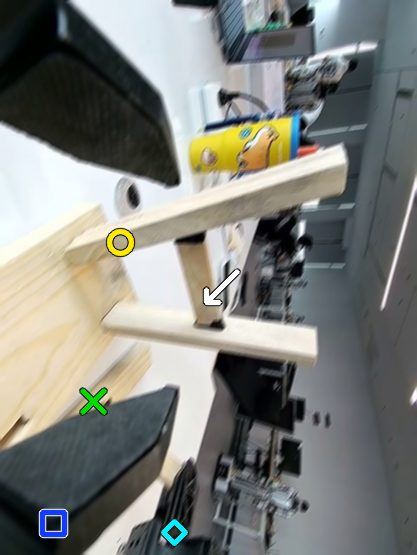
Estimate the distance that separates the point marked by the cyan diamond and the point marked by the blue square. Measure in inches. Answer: ~10.6 in
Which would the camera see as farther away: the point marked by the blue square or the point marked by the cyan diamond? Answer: The point marked by the cyan diamond
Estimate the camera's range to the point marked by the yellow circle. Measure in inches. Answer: ~8.2 in
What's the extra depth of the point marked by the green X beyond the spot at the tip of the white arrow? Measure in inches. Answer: ~1.7 in
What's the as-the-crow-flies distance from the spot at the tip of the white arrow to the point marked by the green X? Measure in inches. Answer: ~6.7 in
